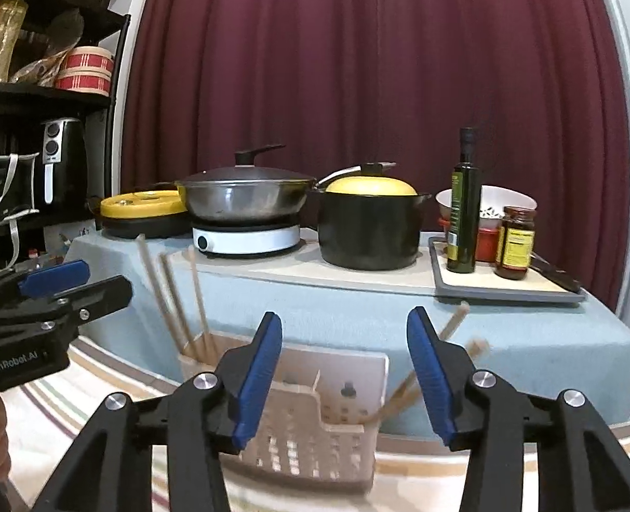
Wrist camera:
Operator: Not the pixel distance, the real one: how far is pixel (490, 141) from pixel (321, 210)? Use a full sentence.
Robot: The distance of pixel (490, 141) from pixel (321, 210) is about 0.563 meters.
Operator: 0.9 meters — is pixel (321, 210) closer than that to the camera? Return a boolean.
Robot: true
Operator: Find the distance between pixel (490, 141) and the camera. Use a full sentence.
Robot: The distance from the camera to pixel (490, 141) is 0.781 meters.
